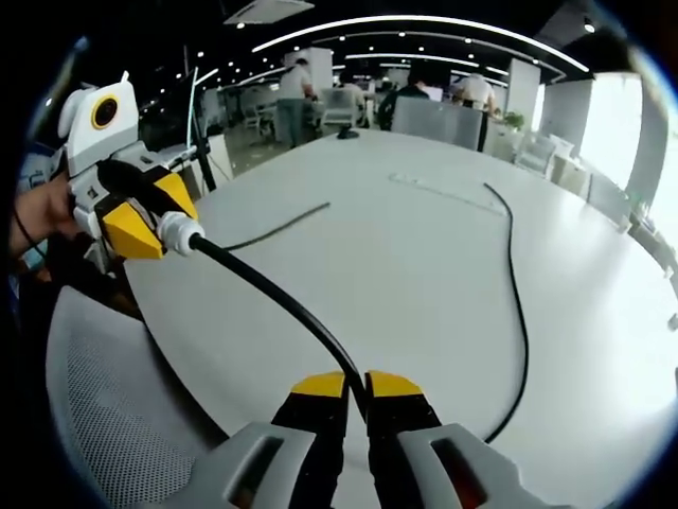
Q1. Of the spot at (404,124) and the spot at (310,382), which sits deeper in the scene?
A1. the spot at (404,124)

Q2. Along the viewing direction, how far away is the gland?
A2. around 0.088 m

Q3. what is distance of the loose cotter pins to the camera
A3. not visible

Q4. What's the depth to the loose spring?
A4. no loose spring in this image

